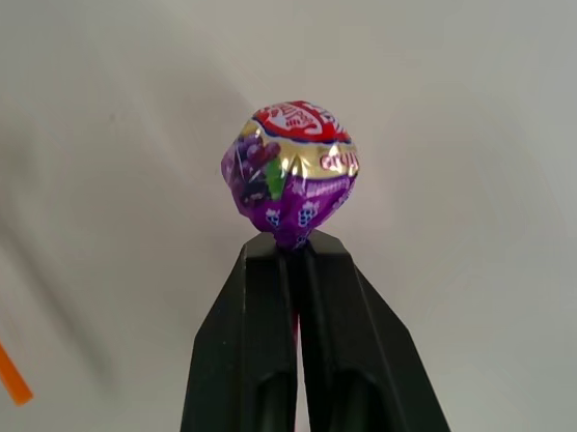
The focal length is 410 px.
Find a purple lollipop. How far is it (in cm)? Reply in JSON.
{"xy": [292, 173], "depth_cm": 7.7}
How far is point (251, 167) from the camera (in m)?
0.080
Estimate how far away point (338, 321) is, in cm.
6.7
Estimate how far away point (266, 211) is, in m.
0.080
